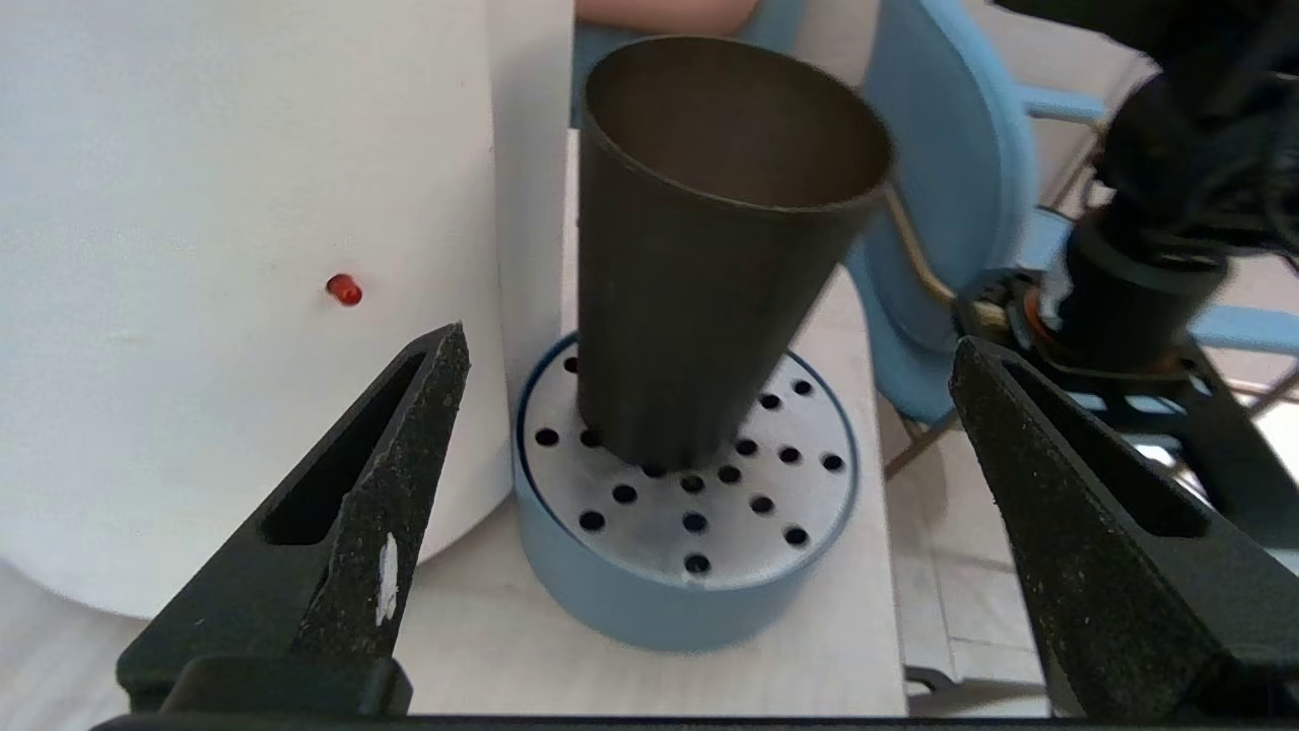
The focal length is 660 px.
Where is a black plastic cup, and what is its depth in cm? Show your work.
Location: (737, 148)
Edges: (731, 439), (738, 42)
Apparent size = √((738 - 731)² + (439 - 42)²) = 397 px
Physical size ≈ 12.2 cm
Depth = focal length · physical size / apparent size = 660 · 12.2 / 397 = 20.3 cm
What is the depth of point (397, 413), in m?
0.10
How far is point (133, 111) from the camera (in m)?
0.11
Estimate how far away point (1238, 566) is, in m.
0.07
